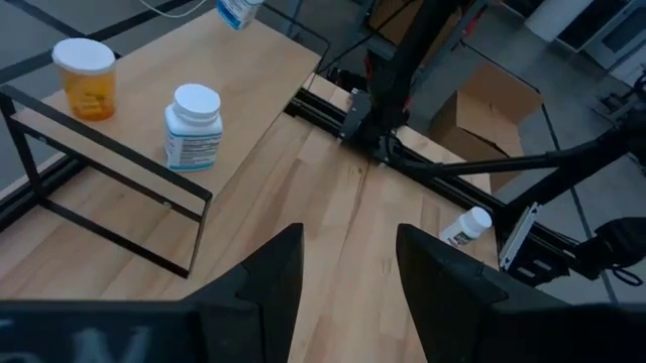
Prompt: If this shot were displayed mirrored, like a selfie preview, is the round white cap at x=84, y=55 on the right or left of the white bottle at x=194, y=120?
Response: right

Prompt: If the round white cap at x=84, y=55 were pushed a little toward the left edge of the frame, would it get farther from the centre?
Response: yes

